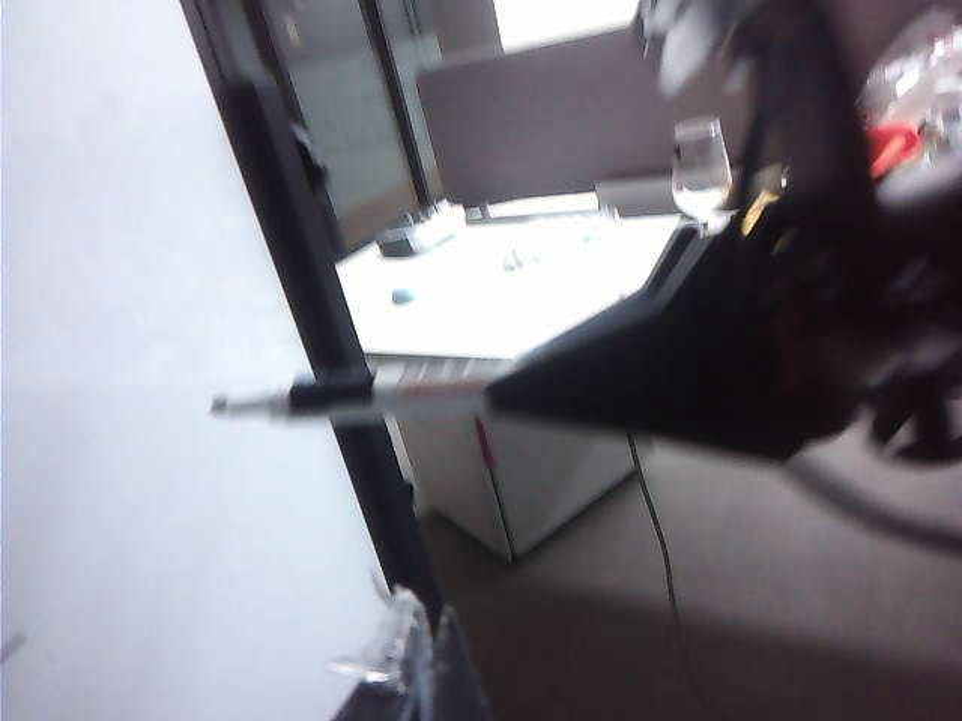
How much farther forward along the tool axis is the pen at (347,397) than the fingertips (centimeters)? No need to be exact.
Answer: 12
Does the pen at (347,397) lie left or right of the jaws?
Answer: left
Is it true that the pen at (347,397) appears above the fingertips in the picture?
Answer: yes
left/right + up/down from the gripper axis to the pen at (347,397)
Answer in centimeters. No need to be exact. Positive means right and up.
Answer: -4, -4
